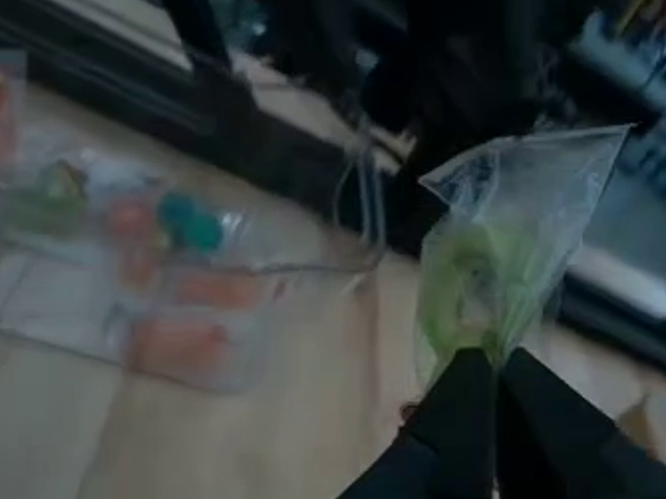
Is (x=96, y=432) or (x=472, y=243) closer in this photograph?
(x=472, y=243)

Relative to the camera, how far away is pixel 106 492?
0.27 meters

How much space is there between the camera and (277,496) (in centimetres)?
30.3

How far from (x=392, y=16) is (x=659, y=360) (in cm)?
44.8

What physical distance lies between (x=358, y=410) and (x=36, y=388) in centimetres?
16.3

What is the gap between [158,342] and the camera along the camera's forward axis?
328mm

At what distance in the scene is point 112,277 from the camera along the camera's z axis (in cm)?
34.5

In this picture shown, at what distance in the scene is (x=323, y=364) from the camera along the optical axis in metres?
0.38

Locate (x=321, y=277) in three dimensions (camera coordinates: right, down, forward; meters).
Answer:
(-0.006, 0.019, 0.434)

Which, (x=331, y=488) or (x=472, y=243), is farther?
(x=331, y=488)

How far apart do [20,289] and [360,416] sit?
0.599 feet

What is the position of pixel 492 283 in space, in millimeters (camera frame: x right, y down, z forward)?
(27, 6, 108)

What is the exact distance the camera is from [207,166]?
46.0cm

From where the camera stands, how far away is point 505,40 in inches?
5.66

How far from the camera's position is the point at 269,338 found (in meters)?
0.37

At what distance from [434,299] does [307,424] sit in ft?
0.81

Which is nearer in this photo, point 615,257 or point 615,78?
point 615,257
